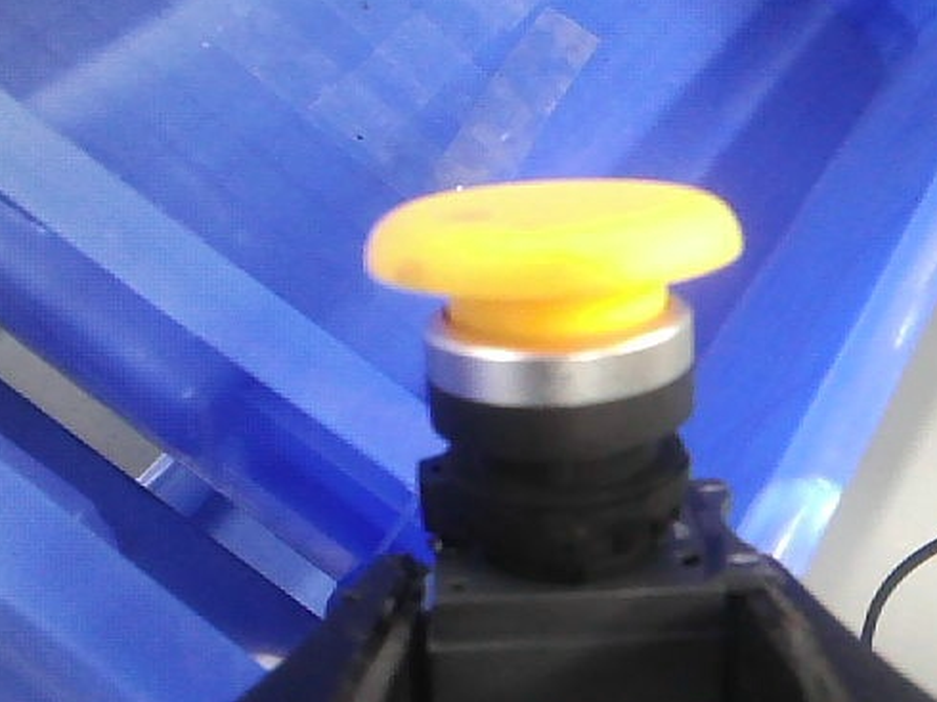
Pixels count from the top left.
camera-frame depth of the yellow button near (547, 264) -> Approximately 3.5 inches.
